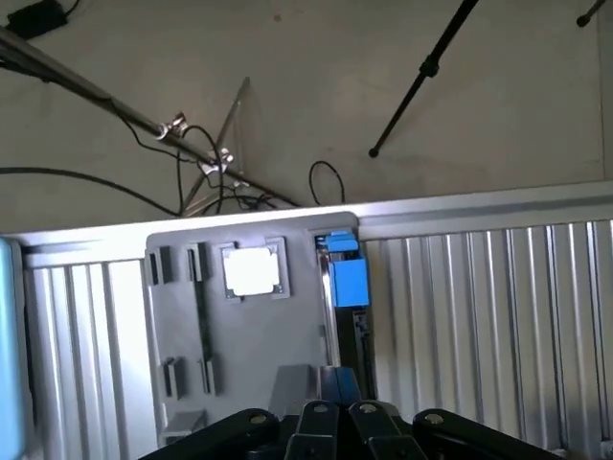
The distance from the camera to the surface at (325,126) is 121 centimeters.
The distance of the surface at (127,215) from the surface at (358,100) is about 83 centimeters.
From the surface at (325,126) to the surface at (247,110) it is 26 centimeters.
In the real scene, the surface at (329,14) and the surface at (515,150) are separated by 74 centimeters, point to point.
The camera is separated from the surface at (329,14) by 121 centimeters.
